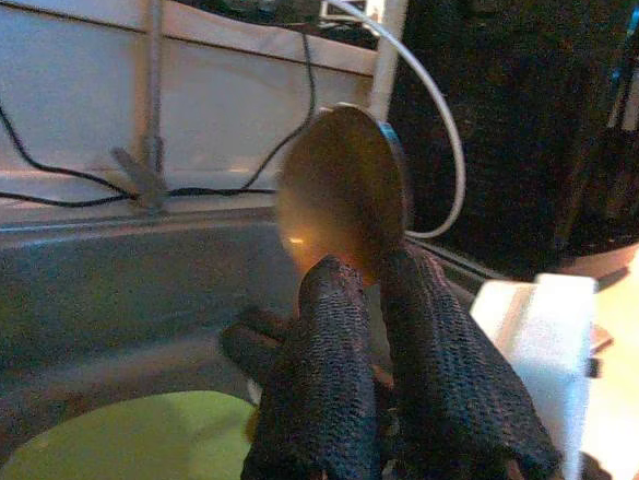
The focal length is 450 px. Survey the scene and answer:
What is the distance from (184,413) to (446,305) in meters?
0.448

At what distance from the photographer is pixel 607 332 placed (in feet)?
1.359

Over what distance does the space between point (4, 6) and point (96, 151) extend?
0.154 meters

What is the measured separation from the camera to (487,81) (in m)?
0.493

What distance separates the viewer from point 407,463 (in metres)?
0.061

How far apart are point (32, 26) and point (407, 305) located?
0.512m

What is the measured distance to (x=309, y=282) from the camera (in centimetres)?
9.1

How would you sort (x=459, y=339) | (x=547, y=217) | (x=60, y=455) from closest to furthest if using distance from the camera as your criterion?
1. (x=459, y=339)
2. (x=60, y=455)
3. (x=547, y=217)

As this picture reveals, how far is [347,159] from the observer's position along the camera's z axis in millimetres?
168

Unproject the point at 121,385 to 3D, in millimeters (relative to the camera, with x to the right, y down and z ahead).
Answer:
(-219, 162, 486)

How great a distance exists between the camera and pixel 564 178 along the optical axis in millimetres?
449

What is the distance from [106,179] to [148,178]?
79 millimetres

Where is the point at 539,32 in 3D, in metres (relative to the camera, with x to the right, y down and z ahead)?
(0.227, -0.215, 0.443)

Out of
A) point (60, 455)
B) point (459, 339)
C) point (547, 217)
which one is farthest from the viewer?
point (547, 217)

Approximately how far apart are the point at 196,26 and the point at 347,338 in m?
0.528

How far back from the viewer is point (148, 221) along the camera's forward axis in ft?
1.648

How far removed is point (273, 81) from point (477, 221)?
1.106ft

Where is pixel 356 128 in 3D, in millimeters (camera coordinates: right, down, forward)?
(14, -42, 165)

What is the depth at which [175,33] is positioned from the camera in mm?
498

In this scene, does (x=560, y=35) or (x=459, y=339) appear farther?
(x=560, y=35)

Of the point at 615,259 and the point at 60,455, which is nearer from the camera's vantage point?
the point at 60,455

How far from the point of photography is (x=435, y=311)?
0.234 feet
